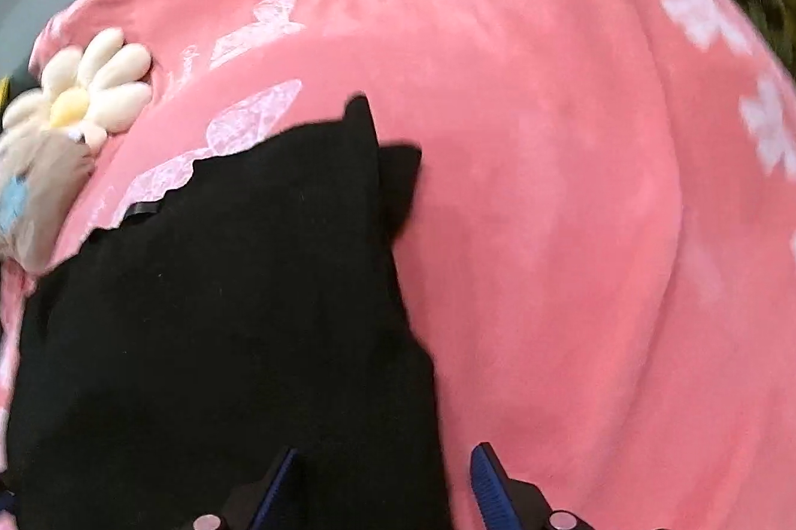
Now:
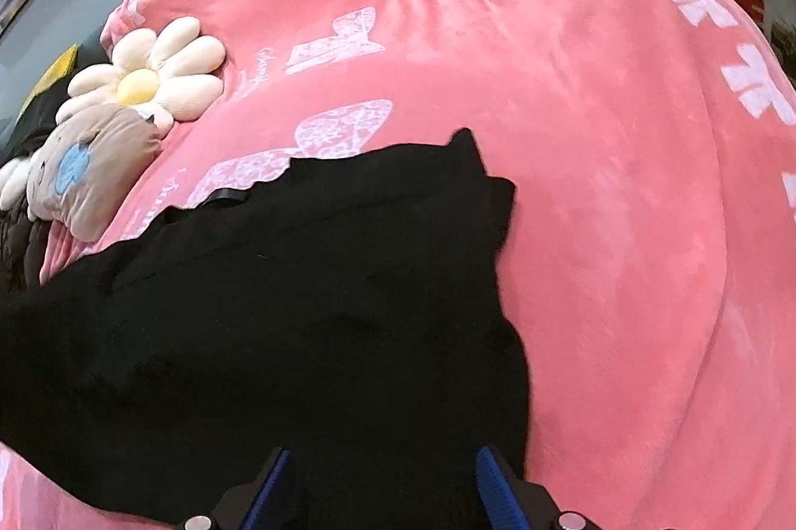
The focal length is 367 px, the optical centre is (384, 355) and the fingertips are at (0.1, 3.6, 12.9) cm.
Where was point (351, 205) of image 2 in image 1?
[244, 206]
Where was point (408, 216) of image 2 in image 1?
[299, 203]
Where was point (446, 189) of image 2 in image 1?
[336, 166]
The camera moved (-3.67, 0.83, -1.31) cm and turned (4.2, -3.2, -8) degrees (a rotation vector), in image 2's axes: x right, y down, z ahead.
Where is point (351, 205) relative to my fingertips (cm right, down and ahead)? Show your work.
Same point in image 1: (244, 206)
Lens distortion: too large to triangulate
Depth ≈ 21.5 cm
Right of the camera ≈ -2.0 cm
Down from the camera ≈ -9.4 cm
From the fingertips = (right, down, depth) - fingertips = (-2.0, -9.4, 21.5) - (0.1, 3.6, 12.9) = (-2.1, -13.0, 8.6) cm
Would the fingertips close on that exact spot? no
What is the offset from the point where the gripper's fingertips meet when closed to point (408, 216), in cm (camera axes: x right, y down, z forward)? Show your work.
Same point in image 1: (299, 203)
Lens distortion: too large to triangulate
Depth ≈ 20.1 cm
Right of the camera ≈ 1.4 cm
Down from the camera ≈ -8.1 cm
From the fingertips = (right, down, depth) - fingertips = (1.4, -8.1, 20.1) - (0.1, 3.6, 12.9) = (1.3, -11.7, 7.2) cm
Would the fingertips close on that exact spot? no
